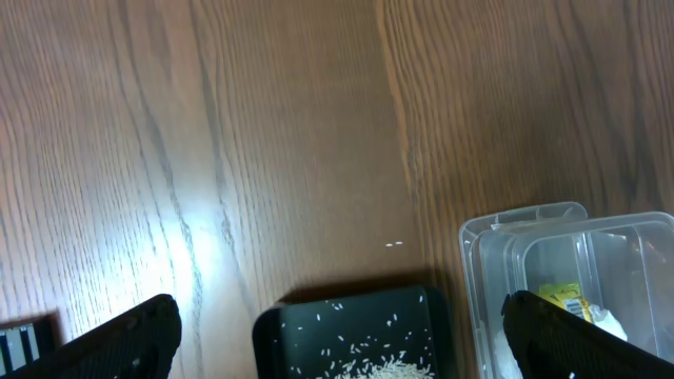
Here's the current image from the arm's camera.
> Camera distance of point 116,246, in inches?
13.9 inches
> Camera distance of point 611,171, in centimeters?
37.6 centimeters
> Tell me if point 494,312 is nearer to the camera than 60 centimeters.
yes
